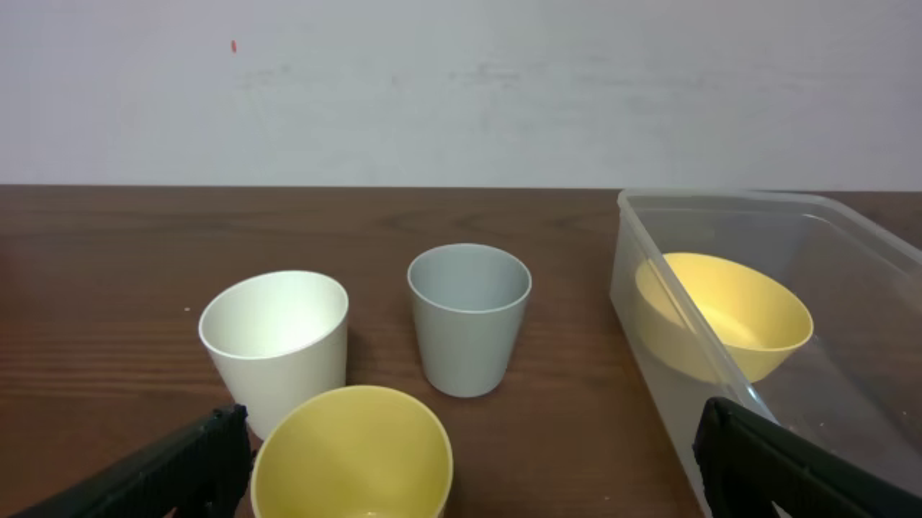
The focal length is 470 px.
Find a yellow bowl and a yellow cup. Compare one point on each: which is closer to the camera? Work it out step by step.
Yellow bowl: pixel (757, 315), depth: about 35.5 cm
Yellow cup: pixel (353, 459), depth: about 22.6 cm
Comparison: 22.6 < 35.5
Closer: yellow cup
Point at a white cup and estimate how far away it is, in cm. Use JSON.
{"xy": [274, 323], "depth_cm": 29.2}
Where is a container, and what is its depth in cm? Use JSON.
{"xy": [840, 393], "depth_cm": 32.9}
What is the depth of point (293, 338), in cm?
30.1
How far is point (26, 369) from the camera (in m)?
0.321
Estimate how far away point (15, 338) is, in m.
0.345
